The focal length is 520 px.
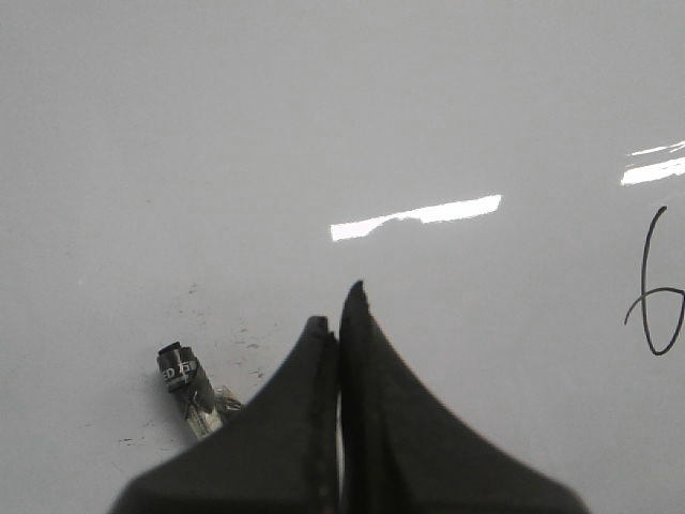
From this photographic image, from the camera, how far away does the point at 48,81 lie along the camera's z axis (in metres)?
0.316

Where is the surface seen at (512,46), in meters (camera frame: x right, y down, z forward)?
(0.110, -0.122, 0.346)

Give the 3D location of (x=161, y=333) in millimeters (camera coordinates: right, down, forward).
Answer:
(-108, 59, 312)

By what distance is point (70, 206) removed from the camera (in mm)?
311

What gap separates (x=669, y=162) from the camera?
353 mm

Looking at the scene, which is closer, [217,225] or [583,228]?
[217,225]

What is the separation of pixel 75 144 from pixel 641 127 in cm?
36.0

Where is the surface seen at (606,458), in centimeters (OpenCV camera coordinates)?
(16.9, 14.5, 34.0)

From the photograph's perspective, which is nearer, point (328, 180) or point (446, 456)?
point (446, 456)

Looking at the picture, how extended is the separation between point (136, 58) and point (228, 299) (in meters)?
0.157

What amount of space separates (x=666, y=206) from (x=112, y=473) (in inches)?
15.12

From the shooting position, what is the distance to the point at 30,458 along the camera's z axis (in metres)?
0.302

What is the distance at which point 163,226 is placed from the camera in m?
0.316

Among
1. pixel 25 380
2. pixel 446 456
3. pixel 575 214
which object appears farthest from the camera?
pixel 575 214

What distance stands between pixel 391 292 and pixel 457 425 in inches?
10.04

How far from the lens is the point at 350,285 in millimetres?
325

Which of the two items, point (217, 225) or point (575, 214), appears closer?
point (217, 225)

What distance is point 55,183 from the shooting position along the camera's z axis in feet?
1.022

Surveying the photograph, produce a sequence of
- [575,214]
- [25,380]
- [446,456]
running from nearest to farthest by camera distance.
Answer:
[446,456], [25,380], [575,214]

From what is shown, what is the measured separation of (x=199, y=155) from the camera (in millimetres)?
321

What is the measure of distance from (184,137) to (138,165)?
1.25 inches

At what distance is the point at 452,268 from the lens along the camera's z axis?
1.095 feet

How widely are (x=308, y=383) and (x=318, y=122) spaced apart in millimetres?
262
